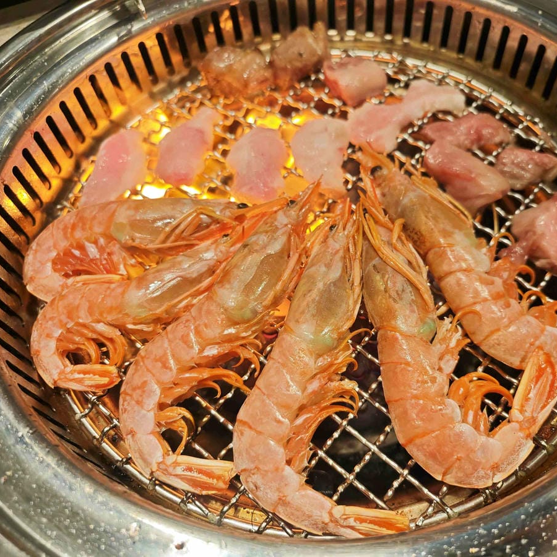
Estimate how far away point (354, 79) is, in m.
0.279
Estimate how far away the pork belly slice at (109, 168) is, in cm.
27.5
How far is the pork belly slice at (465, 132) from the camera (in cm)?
26.7
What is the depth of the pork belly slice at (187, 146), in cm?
28.3
